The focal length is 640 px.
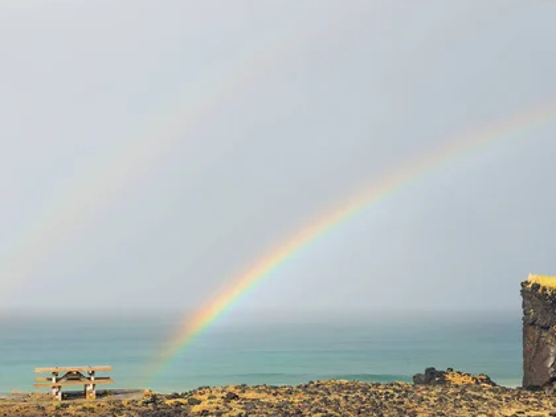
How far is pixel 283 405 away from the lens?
25.0m

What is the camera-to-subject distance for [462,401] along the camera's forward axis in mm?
26290

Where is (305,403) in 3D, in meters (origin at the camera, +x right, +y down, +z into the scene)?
(1.10, 7.85, 25.73)

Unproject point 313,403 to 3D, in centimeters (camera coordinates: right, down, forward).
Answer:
(142, 784, 2567)

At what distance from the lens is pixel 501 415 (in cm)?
2407

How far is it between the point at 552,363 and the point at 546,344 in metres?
1.04

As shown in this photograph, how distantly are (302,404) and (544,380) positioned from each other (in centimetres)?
1551

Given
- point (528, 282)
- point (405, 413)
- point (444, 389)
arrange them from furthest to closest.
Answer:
point (528, 282)
point (444, 389)
point (405, 413)

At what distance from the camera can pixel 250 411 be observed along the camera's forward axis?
24263 millimetres

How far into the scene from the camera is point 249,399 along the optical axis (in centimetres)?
2667

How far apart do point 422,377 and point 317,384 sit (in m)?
11.3

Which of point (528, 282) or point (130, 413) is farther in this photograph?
point (528, 282)

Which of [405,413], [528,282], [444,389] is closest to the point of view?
[405,413]

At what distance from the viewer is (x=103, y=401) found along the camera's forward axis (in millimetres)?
26785

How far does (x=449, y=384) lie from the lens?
32633 mm

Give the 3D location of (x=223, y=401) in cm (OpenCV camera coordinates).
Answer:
(-225, 794, 2632)

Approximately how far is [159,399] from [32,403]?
5.11m

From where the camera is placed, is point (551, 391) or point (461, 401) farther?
point (551, 391)

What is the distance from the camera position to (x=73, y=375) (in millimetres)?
28778

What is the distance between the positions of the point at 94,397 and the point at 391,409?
12.8 meters

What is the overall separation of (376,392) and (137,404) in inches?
402

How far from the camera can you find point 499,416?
2384 centimetres

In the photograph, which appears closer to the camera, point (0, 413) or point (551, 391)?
point (0, 413)
